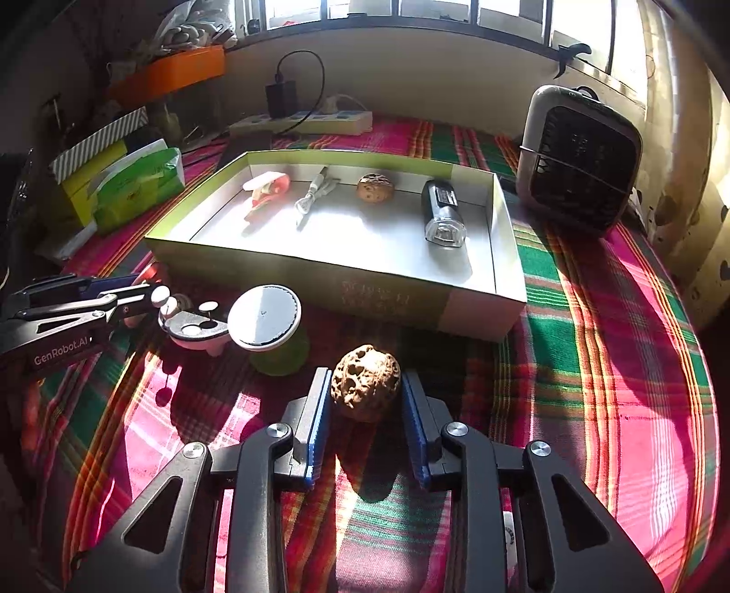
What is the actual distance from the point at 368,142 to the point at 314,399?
35.8cm

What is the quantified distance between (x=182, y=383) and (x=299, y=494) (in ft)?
0.285

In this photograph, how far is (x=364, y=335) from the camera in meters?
0.146

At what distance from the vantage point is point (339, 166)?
0.234 metres

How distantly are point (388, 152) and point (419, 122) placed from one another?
0.642 ft

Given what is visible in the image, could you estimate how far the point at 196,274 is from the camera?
167mm

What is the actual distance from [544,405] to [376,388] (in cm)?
9.2

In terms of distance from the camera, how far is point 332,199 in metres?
0.231

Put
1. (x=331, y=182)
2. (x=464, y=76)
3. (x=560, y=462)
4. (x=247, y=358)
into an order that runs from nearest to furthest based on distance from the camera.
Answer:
(x=560, y=462) → (x=247, y=358) → (x=331, y=182) → (x=464, y=76)

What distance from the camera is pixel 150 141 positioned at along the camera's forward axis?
0.388 meters

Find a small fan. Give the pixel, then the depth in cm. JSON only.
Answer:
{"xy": [580, 164], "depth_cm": 16.5}

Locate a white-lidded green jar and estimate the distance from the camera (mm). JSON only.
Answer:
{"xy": [265, 319], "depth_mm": 115}

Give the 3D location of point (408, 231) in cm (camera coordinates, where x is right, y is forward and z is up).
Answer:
(3.4, 20.0, 5.5)

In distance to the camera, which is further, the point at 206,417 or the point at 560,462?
the point at 206,417

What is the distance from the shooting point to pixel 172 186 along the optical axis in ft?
0.851

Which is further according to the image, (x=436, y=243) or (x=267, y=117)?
(x=267, y=117)

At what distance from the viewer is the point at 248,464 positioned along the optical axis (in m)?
0.063

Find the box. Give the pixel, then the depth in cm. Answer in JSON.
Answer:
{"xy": [374, 292], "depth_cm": 13.2}

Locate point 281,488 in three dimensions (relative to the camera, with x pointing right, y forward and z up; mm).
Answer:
(-23, 64, -51)

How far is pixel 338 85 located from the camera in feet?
1.383

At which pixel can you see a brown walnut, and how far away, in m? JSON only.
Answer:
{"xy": [365, 386], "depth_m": 0.103}
